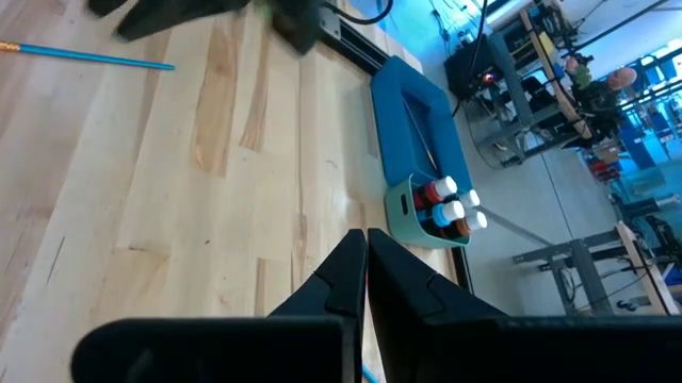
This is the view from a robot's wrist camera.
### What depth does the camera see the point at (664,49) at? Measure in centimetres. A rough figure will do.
roughly 374 cm

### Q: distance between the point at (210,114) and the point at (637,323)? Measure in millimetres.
roughly 416 mm

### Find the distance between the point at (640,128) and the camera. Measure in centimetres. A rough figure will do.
roughly 417 cm

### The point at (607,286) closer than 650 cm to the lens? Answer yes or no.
yes

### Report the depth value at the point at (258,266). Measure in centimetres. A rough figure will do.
roughly 37 cm

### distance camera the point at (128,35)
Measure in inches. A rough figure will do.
roughly 8 in

